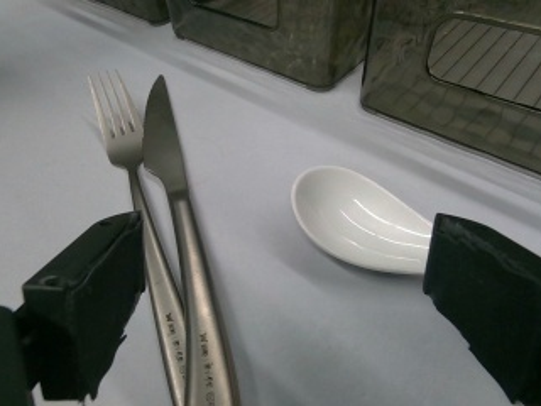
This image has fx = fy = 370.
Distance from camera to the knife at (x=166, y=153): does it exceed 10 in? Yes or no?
No.
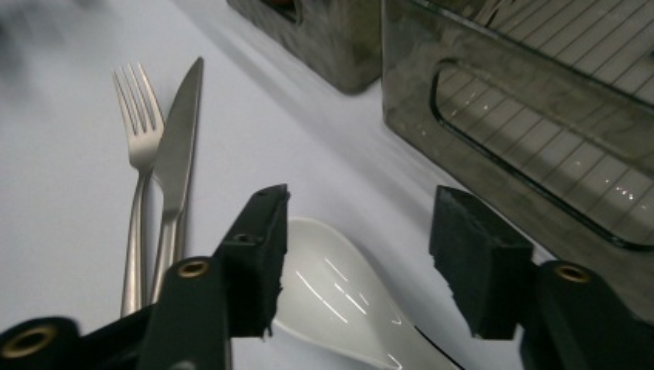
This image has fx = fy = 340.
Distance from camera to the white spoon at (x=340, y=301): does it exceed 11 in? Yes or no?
No.
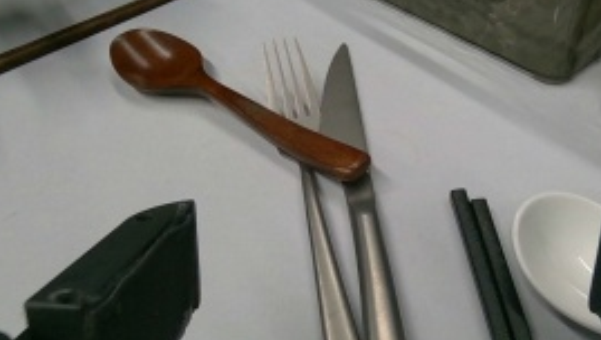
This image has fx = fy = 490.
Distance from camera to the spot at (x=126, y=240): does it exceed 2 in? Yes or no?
Yes.
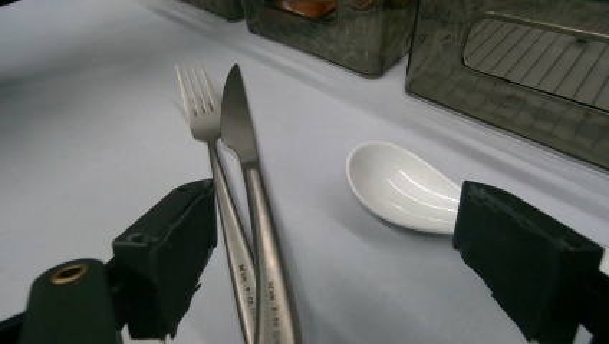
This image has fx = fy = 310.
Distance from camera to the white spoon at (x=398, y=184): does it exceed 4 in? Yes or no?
Yes.
